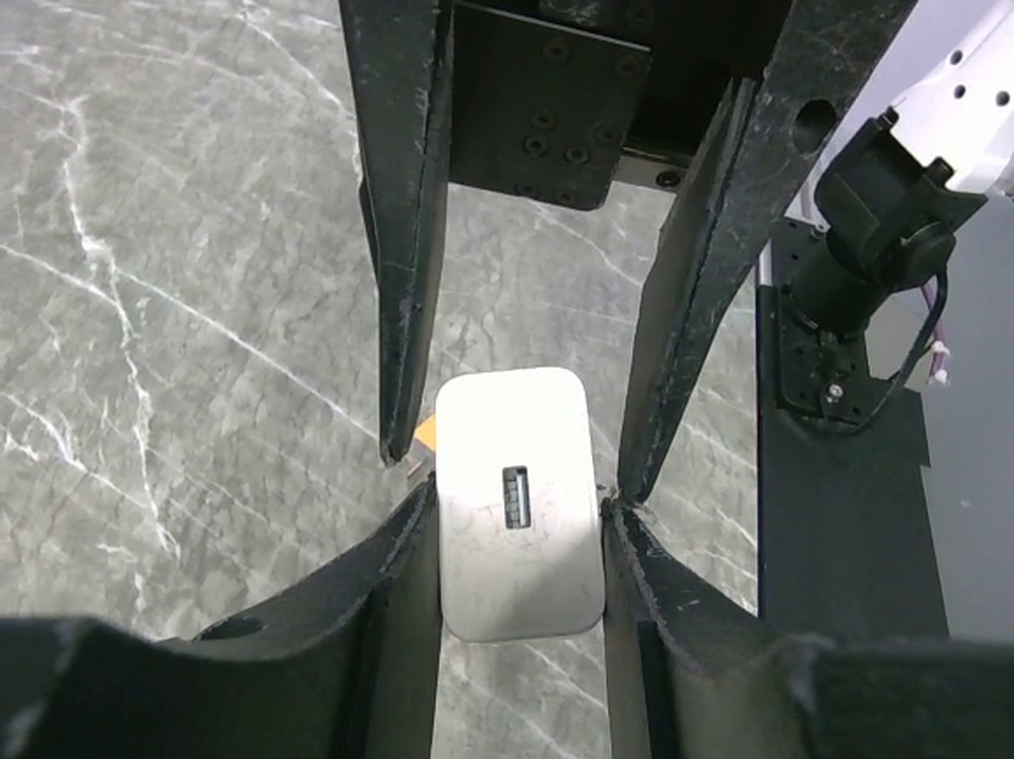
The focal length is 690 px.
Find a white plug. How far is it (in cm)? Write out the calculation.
Location: (517, 492)
Edges: (505, 373), (526, 637)
Apparent size = √((526 - 505)² + (637 - 373)²) = 265 px
Real size ≈ 5.3 cm
Depth = focal length · real size / apparent size = 690 · 5.3 / 265 = 13.8 cm
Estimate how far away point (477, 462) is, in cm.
13.8
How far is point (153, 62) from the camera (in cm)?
51.9
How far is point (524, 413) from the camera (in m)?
0.14
